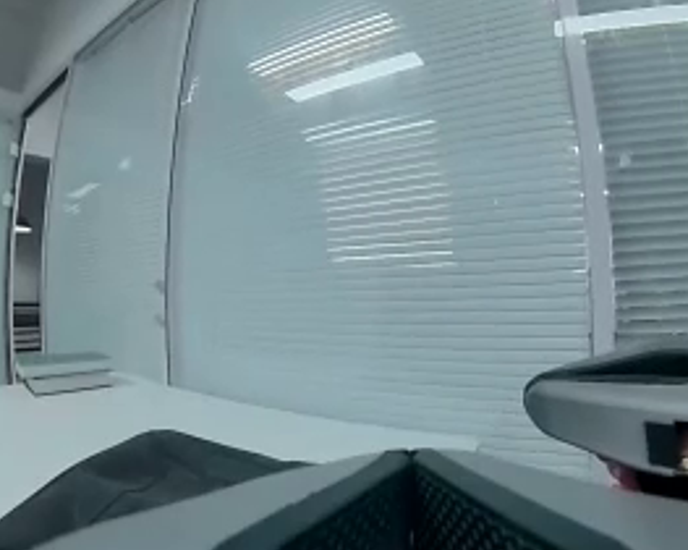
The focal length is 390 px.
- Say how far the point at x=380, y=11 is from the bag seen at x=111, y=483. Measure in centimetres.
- Approximately 98.4 centimetres.
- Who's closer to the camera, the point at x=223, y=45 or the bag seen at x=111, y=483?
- Going with the bag seen at x=111, y=483.
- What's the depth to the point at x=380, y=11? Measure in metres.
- Roughly 0.811 metres from the viewpoint.
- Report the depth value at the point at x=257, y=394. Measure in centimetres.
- 94.6 centimetres from the camera.
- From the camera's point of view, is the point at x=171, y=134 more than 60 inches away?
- No.
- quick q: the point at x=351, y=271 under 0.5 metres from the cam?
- No.
